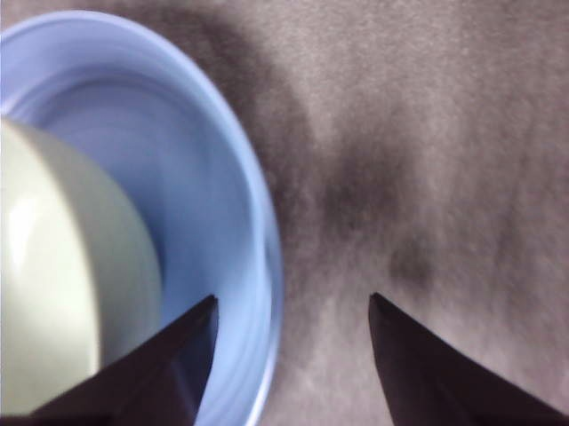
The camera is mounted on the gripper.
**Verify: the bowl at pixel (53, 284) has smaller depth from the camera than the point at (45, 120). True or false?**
True

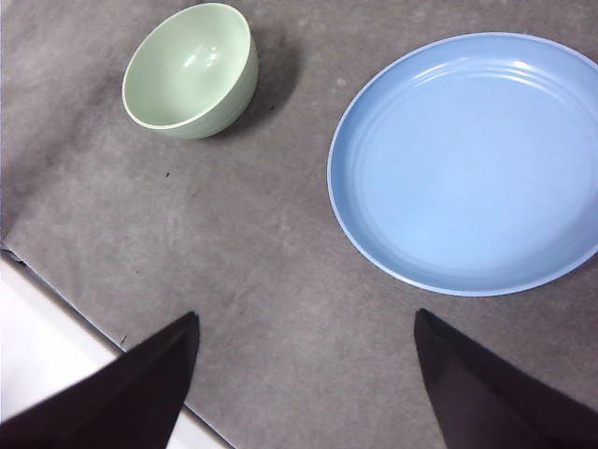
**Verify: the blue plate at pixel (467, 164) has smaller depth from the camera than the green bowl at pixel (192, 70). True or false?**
True

